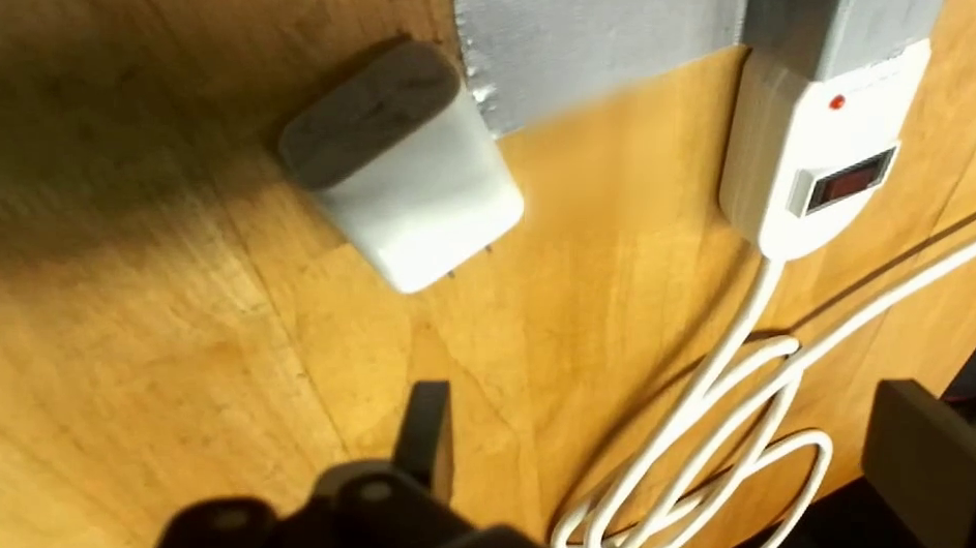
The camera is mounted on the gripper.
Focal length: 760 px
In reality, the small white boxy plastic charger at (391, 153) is 4.0 cm wide.
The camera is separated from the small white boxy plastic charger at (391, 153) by 15.9 cm.
